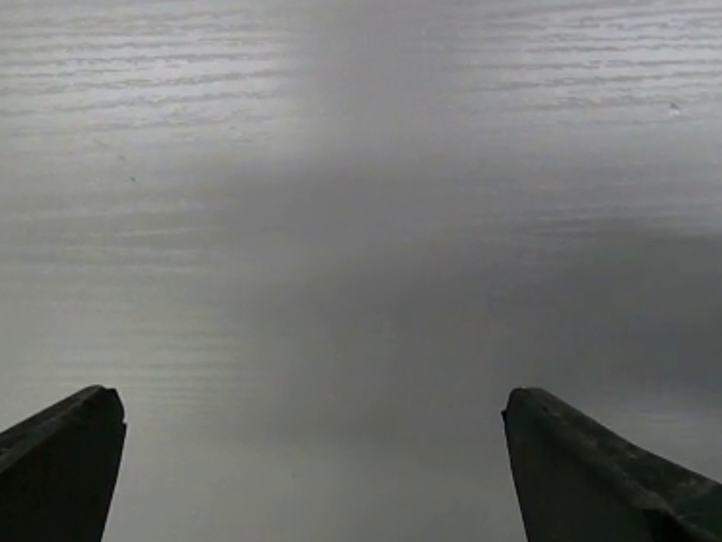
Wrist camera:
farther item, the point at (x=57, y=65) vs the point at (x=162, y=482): point at (x=162, y=482)
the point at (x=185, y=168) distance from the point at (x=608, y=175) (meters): 0.121
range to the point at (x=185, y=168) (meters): 0.218
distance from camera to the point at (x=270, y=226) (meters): 0.222
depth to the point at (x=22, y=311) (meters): 0.228
